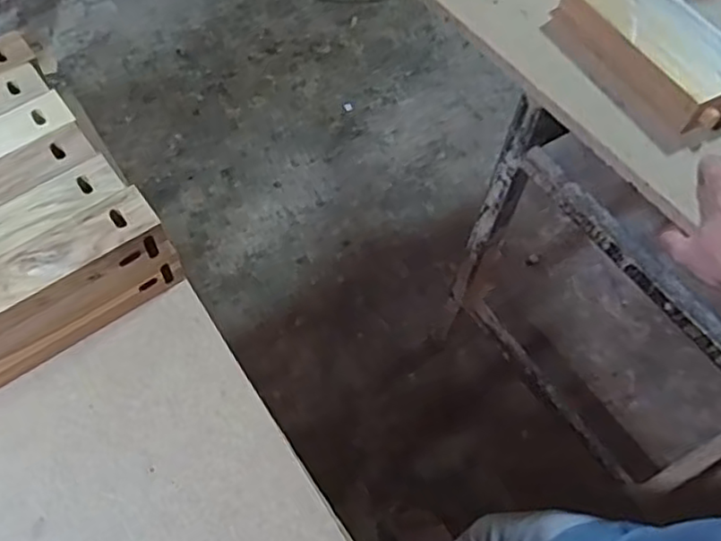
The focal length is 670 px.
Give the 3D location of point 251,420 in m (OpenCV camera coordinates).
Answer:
(-0.086, 0.118, 0.512)

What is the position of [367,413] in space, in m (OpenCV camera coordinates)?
(0.013, 0.313, 1.457)

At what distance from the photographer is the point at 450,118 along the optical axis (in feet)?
6.331

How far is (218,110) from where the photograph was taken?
1.915 metres

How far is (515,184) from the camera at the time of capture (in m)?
1.084

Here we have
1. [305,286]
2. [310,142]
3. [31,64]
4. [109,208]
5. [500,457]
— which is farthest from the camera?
[310,142]

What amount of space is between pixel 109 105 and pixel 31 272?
62.64 inches

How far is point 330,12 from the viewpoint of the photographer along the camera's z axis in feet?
7.095

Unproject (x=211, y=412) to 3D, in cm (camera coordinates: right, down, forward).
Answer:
(-11.8, 11.3, 51.2)

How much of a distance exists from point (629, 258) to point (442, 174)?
3.051ft

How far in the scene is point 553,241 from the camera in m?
1.733

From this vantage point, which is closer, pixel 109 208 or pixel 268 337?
pixel 109 208

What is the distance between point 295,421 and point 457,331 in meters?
0.426

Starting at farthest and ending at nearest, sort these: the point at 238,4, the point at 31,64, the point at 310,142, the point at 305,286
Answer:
the point at 238,4 > the point at 310,142 > the point at 305,286 > the point at 31,64

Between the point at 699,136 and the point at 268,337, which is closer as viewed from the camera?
the point at 699,136

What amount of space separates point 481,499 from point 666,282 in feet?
2.119

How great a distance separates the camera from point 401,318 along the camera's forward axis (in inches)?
62.36

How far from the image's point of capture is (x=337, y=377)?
59.03 inches

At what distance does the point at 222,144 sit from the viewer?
185.2 centimetres

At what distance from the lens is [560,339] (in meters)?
1.598

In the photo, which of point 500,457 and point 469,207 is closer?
point 500,457

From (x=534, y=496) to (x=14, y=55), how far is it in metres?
1.196

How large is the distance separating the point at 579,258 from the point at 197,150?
1030mm
